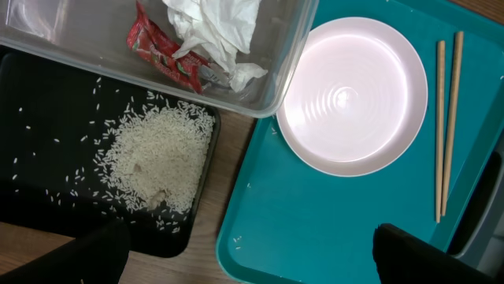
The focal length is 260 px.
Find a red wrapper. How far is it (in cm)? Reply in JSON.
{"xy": [150, 42], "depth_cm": 25.2}
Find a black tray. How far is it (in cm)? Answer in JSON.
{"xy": [46, 87], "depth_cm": 29.4}
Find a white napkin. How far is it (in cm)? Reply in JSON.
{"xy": [214, 23], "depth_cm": 25.4}
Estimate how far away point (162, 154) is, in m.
0.312
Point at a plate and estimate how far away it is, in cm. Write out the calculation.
Pixel: (350, 113)
Edge pixels: (327, 173), (387, 25)
Apparent size = √((387 − 327)² + (173 − 25)²) = 160 px
Physical size ≈ 18.9 cm
Depth = focal length × physical size ÷ apparent size = 260 × 18.9 ÷ 160 = 30.7 cm
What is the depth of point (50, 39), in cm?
28.2
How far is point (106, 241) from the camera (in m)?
0.080
